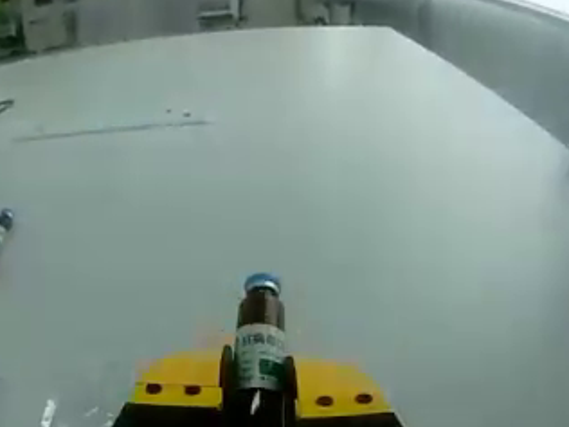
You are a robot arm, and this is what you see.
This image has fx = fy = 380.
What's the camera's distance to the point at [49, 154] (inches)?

15.7 inches

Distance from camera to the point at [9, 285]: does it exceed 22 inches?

No

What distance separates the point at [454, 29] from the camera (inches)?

47.0 inches

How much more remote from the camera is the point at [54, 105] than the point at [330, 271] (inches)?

11.0 inches

